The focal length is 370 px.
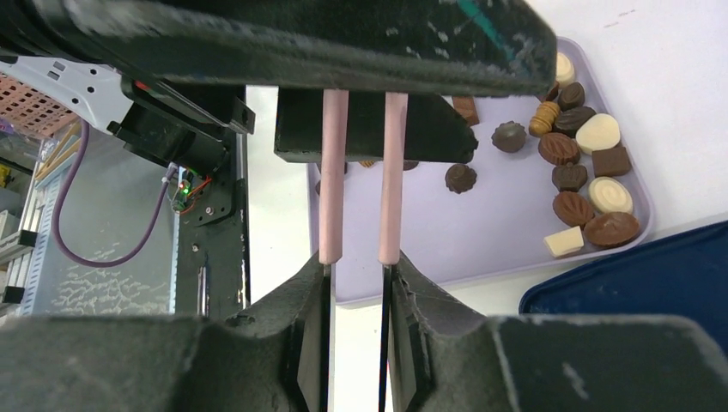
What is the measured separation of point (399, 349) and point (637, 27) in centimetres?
40.5

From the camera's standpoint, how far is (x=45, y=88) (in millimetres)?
362

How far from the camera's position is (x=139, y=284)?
1.738 feet

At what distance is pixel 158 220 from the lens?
0.561 m

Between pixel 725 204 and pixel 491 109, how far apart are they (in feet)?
0.645

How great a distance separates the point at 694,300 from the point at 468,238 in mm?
164

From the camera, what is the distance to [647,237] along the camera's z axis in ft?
0.928

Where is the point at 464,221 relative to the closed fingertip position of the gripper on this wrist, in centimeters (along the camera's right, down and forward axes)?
(9.8, -0.3, 20.0)

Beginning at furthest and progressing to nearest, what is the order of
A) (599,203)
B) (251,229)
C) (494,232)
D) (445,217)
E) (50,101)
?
(50,101), (251,229), (445,217), (494,232), (599,203)

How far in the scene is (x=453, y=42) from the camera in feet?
0.225

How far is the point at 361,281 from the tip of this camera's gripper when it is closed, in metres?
0.234

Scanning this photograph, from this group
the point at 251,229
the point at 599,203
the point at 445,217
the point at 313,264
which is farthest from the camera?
the point at 251,229

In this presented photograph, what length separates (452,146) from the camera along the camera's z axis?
5.58 inches

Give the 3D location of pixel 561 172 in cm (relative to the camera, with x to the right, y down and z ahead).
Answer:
(16.9, -2.9, 31.3)

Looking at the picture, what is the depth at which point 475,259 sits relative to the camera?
33.4cm

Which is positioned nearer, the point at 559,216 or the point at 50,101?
the point at 559,216

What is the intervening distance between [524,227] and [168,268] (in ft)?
1.498

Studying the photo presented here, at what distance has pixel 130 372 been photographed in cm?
3.1

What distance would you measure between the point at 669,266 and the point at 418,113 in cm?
25.5

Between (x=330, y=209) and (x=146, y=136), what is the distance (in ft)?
1.309

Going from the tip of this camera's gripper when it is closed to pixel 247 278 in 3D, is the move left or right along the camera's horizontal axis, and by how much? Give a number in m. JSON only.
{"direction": "left", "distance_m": 0.137}

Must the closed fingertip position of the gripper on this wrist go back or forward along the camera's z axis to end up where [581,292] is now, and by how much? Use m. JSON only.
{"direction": "forward", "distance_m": 0.140}

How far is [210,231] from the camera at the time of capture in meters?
0.498

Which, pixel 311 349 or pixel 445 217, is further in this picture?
pixel 445 217

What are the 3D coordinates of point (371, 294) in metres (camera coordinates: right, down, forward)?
(0.009, 0.087, 0.368)

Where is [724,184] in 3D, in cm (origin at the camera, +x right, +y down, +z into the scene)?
(26.9, -1.7, 27.3)

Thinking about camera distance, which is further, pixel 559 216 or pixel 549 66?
pixel 559 216
